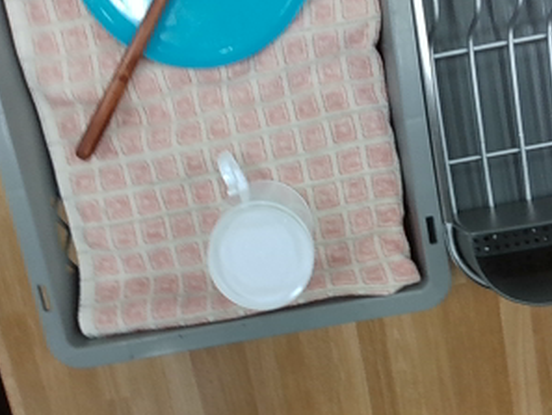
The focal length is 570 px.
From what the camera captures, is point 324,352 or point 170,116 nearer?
point 170,116

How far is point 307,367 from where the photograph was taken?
550mm

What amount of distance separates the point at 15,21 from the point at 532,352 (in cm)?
52.2

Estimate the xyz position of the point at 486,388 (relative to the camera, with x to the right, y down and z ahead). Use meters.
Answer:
(0.202, 0.173, 0.547)

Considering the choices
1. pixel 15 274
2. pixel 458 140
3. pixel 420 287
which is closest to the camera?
pixel 420 287

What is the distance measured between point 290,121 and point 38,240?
201 mm

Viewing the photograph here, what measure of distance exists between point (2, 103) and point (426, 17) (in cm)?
32.3

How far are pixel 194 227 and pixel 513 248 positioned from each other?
0.849 ft

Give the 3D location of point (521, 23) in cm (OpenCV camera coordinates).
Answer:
(19.5, -14.7, 45.0)

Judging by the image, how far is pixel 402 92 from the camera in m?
0.38

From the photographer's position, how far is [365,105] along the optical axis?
0.40 m

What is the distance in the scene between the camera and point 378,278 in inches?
16.15

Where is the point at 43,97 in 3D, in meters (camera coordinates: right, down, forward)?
(-0.169, -0.080, 0.421)

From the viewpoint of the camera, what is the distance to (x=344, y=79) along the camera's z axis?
40.9cm

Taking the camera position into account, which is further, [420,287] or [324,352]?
[324,352]

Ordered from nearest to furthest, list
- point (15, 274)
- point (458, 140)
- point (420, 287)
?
point (420, 287) → point (458, 140) → point (15, 274)

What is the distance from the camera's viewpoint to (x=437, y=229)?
1.307 ft

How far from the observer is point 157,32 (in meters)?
0.40

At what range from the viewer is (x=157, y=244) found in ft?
1.43

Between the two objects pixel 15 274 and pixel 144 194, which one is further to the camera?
pixel 15 274

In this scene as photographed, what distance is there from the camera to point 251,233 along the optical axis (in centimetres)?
34.9

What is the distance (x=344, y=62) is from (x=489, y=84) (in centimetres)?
13.5

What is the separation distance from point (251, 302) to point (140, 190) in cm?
13.7
